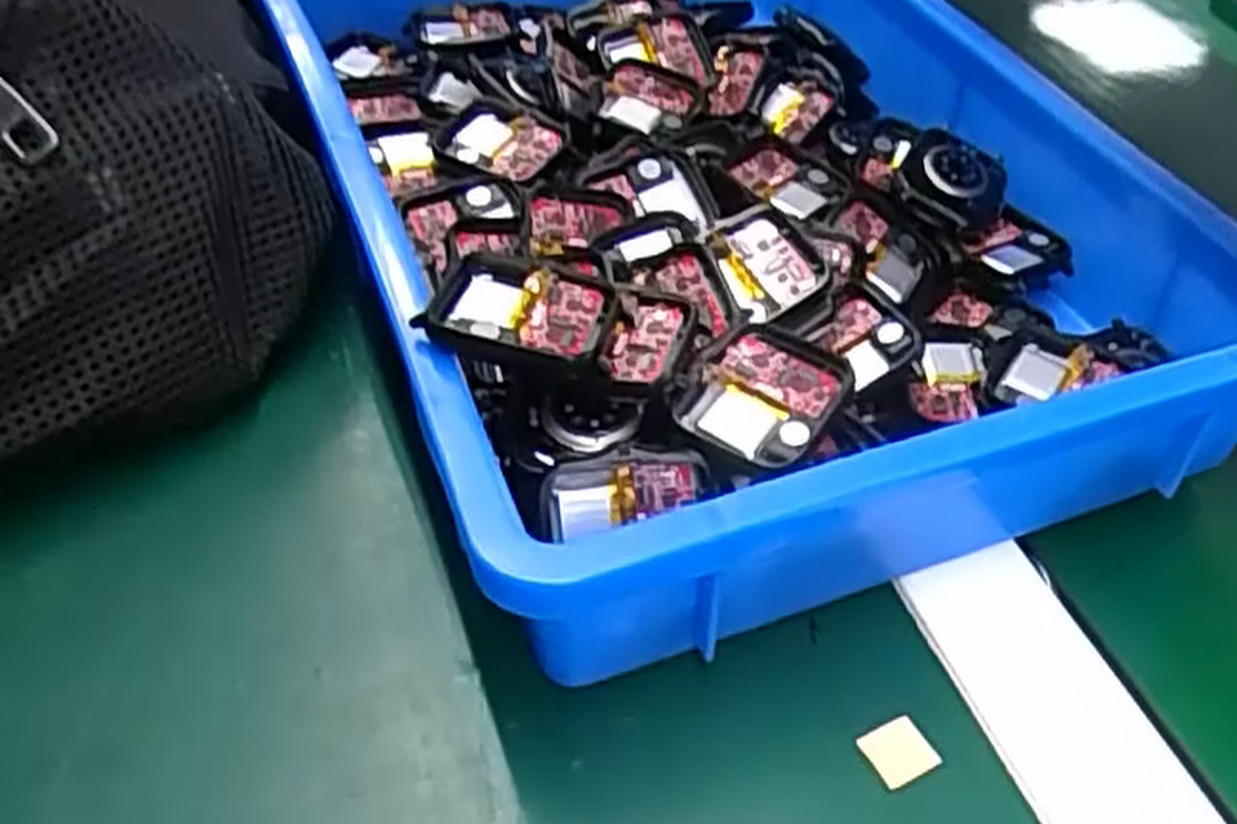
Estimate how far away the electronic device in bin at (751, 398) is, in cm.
30.0
